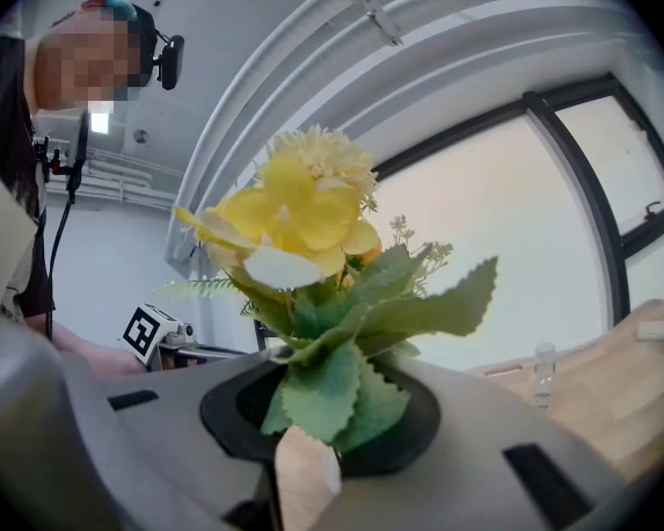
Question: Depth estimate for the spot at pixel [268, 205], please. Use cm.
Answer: About 10.0 cm.

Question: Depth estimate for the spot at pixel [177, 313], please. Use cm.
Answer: About 179.2 cm.

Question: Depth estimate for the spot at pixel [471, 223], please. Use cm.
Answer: About 73.5 cm.

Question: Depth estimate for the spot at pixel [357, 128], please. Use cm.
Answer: About 74.4 cm.

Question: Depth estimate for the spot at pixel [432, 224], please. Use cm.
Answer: About 85.4 cm.

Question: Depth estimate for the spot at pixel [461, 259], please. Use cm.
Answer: About 76.3 cm.

